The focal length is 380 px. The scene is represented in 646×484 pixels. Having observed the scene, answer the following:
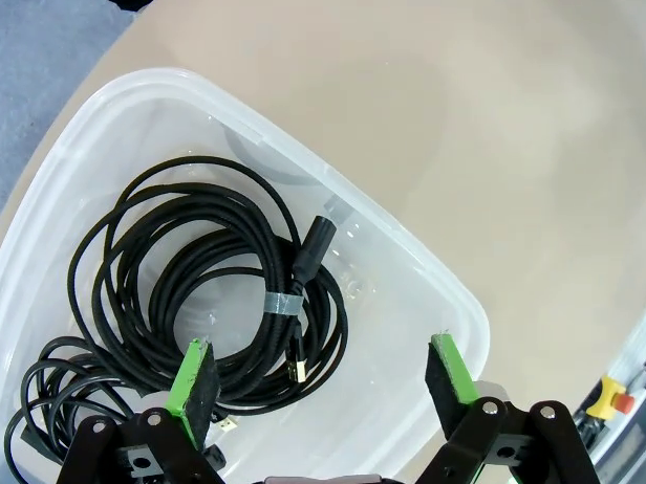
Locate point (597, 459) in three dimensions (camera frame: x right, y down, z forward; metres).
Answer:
(0.607, 0.476, 0.579)

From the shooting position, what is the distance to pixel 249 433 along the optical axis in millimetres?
282

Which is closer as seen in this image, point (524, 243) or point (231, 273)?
point (231, 273)

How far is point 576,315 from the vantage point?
335 millimetres

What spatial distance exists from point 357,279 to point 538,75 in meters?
0.23

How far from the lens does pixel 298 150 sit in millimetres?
131

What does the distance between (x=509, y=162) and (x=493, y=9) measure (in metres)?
0.13

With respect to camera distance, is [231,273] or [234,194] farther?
[231,273]

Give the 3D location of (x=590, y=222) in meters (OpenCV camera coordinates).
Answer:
(0.265, -0.020, 0.312)

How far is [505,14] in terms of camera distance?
25.0 centimetres

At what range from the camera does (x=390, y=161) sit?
0.848 ft

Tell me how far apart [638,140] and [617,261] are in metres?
0.14

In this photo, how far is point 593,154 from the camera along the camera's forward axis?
0.972 ft

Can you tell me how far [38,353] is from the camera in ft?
0.63

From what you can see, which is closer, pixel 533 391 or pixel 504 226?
pixel 504 226

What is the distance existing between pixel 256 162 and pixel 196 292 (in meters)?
0.09

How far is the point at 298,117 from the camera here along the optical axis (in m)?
0.24
